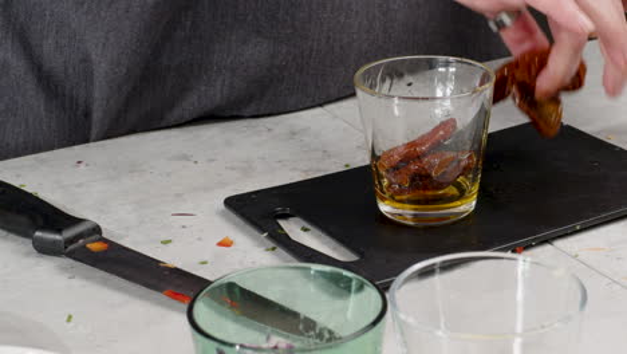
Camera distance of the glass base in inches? 32.8
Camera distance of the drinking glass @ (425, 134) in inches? 32.2
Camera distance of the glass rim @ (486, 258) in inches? 25.9
